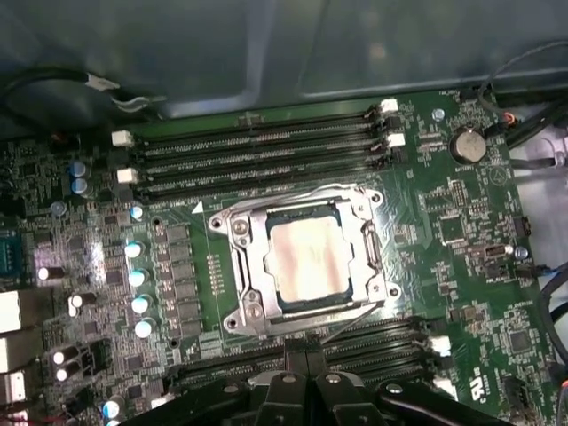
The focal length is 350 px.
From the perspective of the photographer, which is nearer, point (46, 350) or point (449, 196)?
point (46, 350)

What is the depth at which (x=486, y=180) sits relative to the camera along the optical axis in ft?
0.73

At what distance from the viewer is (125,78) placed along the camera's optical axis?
0.16m

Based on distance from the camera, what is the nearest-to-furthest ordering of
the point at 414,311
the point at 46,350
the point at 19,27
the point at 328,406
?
the point at 328,406, the point at 19,27, the point at 46,350, the point at 414,311

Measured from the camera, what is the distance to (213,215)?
0.20 meters

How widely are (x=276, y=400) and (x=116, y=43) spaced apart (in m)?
0.14

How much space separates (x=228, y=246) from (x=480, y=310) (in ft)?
0.51

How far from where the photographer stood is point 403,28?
15.3cm

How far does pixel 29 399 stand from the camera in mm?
165

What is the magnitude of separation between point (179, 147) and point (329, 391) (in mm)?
150

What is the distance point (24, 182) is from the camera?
0.19 meters

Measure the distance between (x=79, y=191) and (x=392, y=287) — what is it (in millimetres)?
180

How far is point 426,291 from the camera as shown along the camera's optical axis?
20.8cm

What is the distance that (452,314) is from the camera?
0.21 meters

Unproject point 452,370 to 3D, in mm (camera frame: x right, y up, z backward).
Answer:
(100, -90, -205)

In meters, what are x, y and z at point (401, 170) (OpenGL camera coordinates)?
(0.073, 0.028, -0.215)

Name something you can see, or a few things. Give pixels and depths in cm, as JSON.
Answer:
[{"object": "cpu cover", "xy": [244, 232], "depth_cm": 19.2}]

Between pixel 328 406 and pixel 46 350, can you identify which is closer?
pixel 328 406
